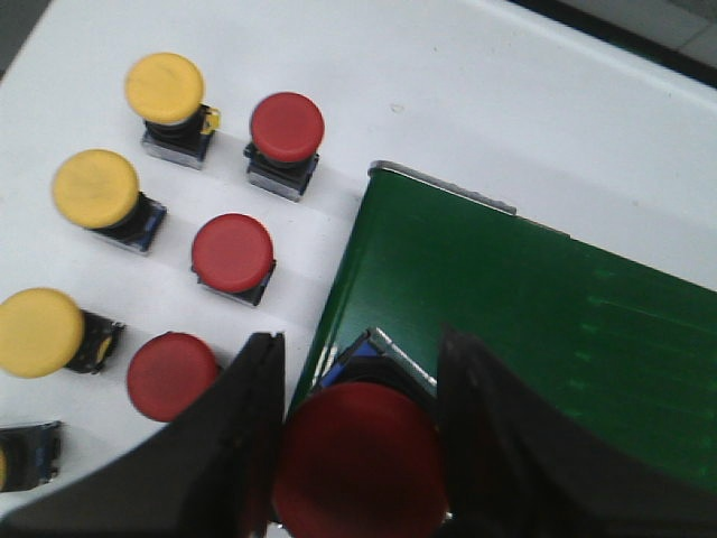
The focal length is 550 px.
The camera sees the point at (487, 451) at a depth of 89 millimetres.
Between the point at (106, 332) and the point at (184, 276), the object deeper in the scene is the point at (184, 276).
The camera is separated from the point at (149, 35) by 357 millimetres.
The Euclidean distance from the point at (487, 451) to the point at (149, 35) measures 353 millimetres.
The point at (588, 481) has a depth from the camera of 67 millimetres.
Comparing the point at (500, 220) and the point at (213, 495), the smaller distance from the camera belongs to the point at (213, 495).
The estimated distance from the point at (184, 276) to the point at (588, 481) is 290 millimetres.
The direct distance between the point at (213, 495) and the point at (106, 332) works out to 234 millimetres.
